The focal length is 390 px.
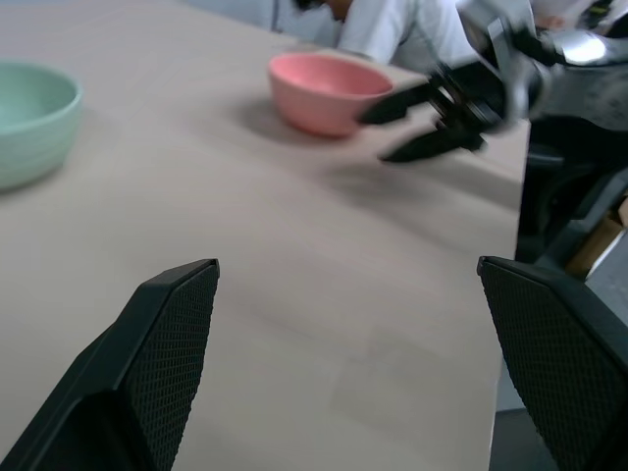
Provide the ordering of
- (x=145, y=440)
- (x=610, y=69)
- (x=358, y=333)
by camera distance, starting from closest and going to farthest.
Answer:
1. (x=145, y=440)
2. (x=358, y=333)
3. (x=610, y=69)

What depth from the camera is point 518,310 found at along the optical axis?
8.3 centimetres

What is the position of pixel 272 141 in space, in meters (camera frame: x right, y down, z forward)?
(-0.040, -0.091, 0.370)

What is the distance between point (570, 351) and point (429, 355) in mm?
148

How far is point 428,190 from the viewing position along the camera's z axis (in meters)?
0.348

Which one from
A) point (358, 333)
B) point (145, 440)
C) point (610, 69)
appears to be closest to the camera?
point (145, 440)

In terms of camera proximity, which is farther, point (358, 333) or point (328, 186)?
point (328, 186)

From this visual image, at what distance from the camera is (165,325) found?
6.9 cm

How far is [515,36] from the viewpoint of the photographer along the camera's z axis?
26.3cm

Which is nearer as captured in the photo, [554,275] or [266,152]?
[554,275]

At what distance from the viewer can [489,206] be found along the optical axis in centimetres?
34.5

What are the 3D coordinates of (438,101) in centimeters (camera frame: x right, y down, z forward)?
(10.5, -11.5, 32.5)

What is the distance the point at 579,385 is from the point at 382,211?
251 millimetres

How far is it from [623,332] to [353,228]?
8.93 inches

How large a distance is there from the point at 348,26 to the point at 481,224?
0.864 metres

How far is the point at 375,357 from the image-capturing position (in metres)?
0.202

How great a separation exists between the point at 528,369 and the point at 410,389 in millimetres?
122

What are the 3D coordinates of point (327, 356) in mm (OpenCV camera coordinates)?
(7, 61, 198)

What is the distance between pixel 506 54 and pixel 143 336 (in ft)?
0.986

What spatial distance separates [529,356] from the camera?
7.8 centimetres

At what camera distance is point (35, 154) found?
0.250 m

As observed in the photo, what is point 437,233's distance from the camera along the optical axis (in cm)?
30.0

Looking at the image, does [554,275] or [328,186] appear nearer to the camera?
[554,275]
